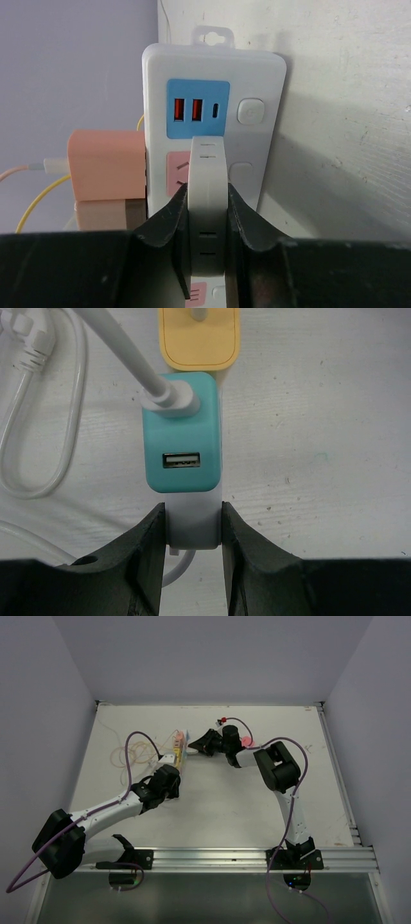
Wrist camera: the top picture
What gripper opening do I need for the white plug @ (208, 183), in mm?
~17 mm
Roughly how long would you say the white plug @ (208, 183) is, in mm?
~73 mm
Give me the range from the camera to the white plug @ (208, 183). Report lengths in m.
~0.112 m
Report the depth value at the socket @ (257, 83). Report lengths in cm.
~14.2 cm
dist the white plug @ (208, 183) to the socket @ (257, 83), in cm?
~6.6 cm
